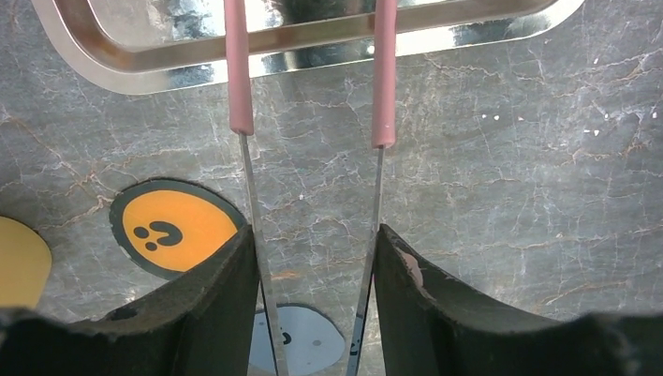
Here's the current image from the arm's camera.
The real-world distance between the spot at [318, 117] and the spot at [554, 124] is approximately 13.4 centimeters.
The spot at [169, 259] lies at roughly 27.1 centimeters from the camera.
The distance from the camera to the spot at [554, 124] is 23.1 centimeters.
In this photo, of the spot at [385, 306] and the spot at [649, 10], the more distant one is the spot at [649, 10].
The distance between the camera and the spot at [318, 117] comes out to 22.4 centimeters.
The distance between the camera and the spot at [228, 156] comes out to 23.4 centimeters.
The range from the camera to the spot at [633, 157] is 24.4 centimeters.
